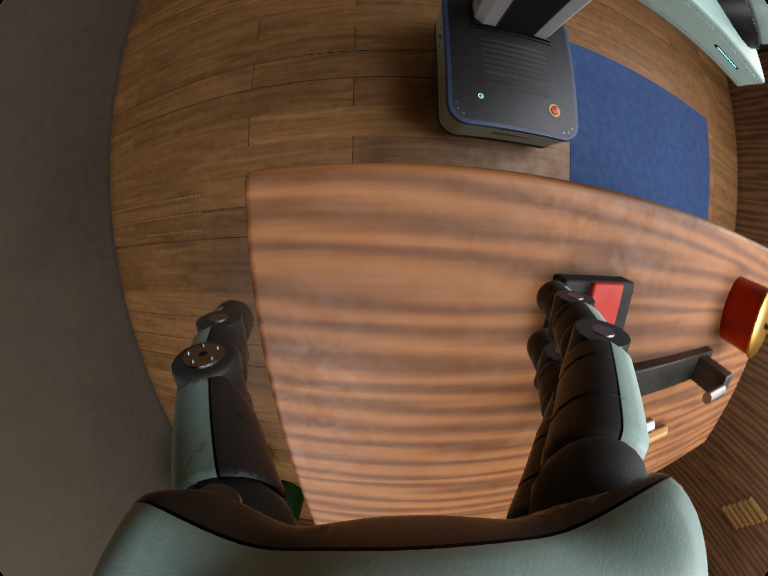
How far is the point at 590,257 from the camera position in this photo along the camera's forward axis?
32.8cm

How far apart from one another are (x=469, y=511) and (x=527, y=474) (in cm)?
66.5

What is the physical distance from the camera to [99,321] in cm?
101.4

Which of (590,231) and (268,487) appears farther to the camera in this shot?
(590,231)

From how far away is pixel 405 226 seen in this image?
323mm

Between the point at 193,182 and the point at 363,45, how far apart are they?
944 millimetres

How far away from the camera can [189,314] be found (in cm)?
124.6

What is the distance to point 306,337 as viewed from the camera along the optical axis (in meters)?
0.369

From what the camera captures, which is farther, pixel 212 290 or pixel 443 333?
pixel 212 290

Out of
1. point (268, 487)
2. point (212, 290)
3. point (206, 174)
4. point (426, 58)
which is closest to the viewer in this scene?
point (268, 487)

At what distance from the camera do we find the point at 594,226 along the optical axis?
0.315m

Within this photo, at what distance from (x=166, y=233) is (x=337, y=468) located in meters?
1.321

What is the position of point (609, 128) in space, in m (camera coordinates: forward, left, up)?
(0.922, -1.074, 0.760)

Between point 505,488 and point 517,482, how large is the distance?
30 mm

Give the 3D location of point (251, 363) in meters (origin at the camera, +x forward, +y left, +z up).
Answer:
(1.321, 0.672, -0.383)

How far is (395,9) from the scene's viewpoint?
0.807m

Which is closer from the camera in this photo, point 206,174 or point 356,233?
point 356,233

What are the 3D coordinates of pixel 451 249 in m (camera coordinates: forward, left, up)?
(0.330, -0.079, 0.045)

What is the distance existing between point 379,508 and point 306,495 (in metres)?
0.162

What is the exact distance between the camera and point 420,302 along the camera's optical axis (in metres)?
0.351

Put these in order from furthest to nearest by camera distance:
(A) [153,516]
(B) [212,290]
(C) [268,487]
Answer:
(B) [212,290], (C) [268,487], (A) [153,516]

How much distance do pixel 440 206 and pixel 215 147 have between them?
1.172 meters

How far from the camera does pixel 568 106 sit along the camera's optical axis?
0.704 metres
